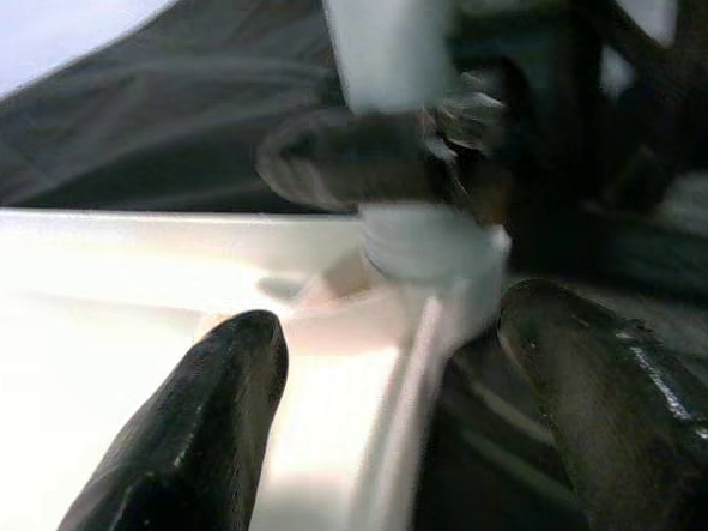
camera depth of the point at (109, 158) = 0.366 m
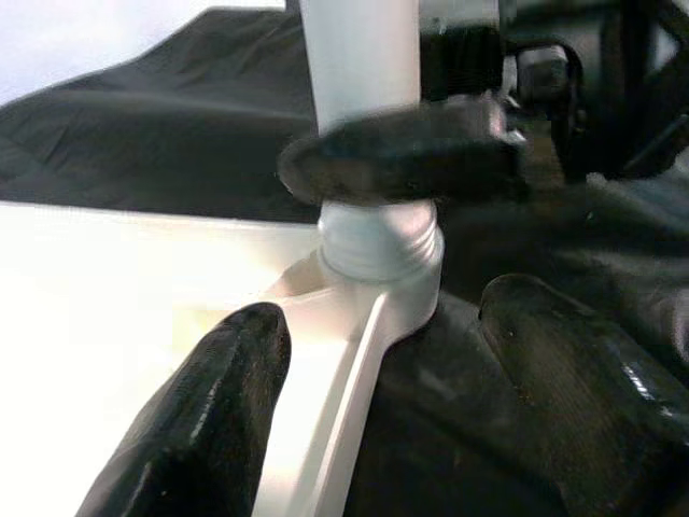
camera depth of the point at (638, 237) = 0.232 m
